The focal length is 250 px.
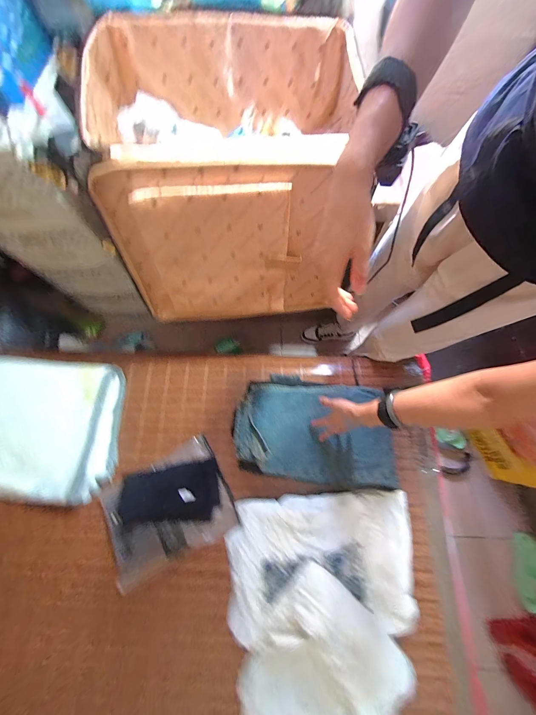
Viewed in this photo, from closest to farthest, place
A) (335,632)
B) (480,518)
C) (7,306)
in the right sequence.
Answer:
1. (335,632)
2. (480,518)
3. (7,306)

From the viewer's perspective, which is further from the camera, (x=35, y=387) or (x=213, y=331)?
(x=213, y=331)

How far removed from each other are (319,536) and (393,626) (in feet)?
0.790

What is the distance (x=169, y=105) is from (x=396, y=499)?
116.9 cm

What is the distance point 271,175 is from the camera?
0.454 metres

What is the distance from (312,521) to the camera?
0.637 meters

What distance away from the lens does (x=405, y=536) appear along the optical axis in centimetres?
64.9

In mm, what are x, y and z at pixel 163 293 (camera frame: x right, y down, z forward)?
(-275, -167, 663)

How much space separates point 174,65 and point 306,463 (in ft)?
3.317

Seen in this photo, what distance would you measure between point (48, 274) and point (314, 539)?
3.959 feet

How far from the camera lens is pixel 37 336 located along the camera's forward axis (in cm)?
108.6

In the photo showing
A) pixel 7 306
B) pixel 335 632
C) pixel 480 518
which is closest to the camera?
pixel 335 632

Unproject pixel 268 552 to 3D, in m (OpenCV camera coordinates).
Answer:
(0.001, 0.482, 0.626)

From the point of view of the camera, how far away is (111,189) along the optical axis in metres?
0.454

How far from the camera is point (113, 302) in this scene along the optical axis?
1.111 meters

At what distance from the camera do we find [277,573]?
59.9 cm

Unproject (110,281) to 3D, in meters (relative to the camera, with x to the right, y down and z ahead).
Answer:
(-0.621, -0.301, 0.998)

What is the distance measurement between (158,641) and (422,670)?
0.623 m

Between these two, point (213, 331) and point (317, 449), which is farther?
point (213, 331)

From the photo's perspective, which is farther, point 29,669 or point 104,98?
point 29,669

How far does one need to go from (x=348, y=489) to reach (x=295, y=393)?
0.285 meters

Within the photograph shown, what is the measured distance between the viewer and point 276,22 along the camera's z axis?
21.24 inches

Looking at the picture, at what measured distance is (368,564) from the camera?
602 millimetres
